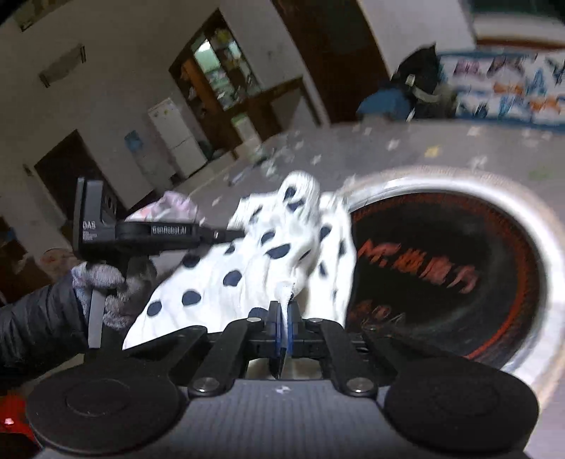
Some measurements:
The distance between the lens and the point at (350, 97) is 1.993 m.
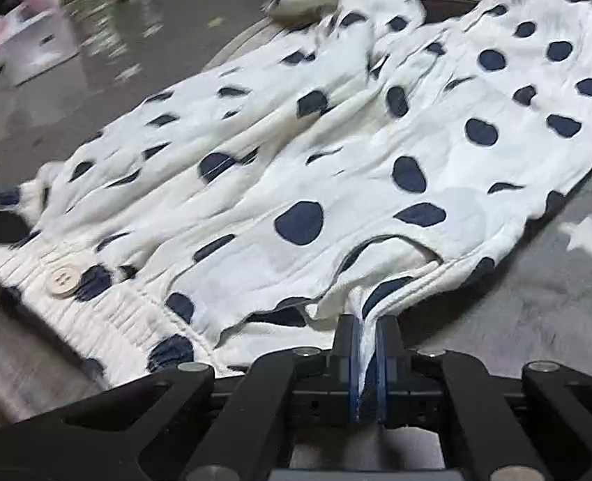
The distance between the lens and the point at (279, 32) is 0.404 m.
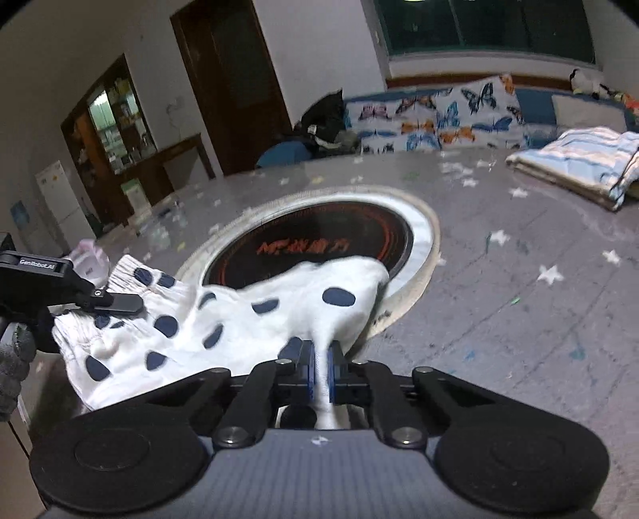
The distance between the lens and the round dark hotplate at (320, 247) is 0.300 m.
